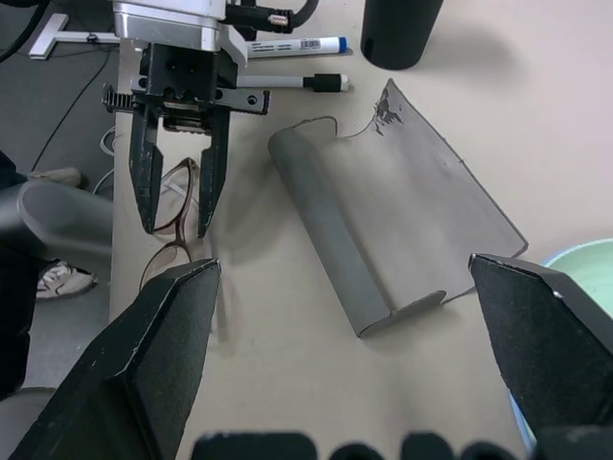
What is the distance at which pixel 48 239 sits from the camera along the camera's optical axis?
383mm

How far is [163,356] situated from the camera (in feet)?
0.22

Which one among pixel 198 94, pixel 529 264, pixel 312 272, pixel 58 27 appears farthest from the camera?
pixel 58 27

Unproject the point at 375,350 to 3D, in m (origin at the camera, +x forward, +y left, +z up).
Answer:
(0.227, -0.047, -0.072)

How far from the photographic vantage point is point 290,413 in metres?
0.21

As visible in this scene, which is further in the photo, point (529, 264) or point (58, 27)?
point (58, 27)

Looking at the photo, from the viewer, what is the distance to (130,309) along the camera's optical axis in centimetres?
7.1

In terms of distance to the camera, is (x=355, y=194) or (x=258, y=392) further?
(x=355, y=194)

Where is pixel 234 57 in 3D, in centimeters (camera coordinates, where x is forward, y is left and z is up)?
(21.3, 3.6, 9.9)

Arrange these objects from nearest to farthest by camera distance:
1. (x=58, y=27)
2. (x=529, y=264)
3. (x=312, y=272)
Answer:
(x=529, y=264) → (x=312, y=272) → (x=58, y=27)

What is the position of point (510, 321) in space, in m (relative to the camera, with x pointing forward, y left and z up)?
(0.084, -0.048, -0.020)

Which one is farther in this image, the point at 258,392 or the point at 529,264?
the point at 258,392

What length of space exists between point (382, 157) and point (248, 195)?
0.11 m

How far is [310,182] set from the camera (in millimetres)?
257

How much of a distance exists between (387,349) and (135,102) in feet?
0.67

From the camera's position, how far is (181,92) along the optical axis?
0.20m

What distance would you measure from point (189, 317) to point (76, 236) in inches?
15.27

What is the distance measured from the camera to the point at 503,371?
0.286 ft

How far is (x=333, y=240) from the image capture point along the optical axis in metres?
0.24

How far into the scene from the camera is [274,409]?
0.687 ft

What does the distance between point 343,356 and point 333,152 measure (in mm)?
149

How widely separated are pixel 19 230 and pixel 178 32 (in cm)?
31.3
